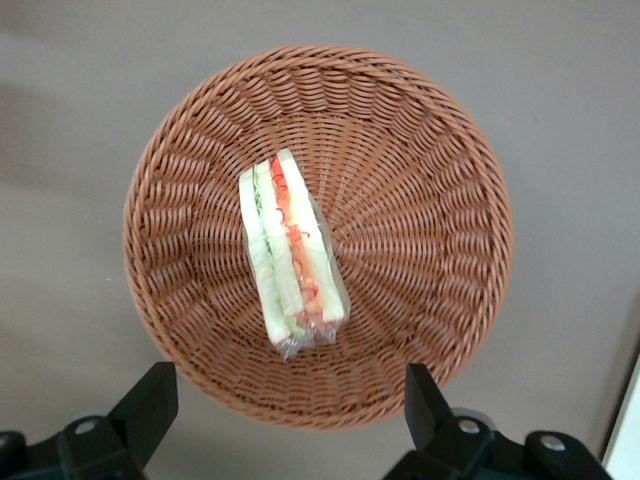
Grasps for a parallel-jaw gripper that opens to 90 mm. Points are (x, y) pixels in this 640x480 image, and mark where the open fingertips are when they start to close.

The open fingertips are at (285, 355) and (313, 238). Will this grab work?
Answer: No

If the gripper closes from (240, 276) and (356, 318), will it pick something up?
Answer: Yes

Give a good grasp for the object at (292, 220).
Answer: [[251, 301], [346, 263]]

